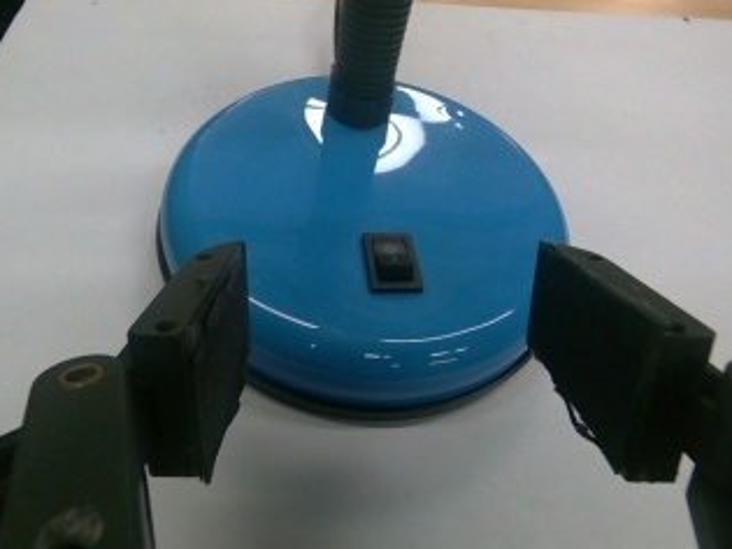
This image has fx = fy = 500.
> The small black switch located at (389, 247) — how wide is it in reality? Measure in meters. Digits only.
0.014
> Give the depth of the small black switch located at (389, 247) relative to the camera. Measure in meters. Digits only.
0.149
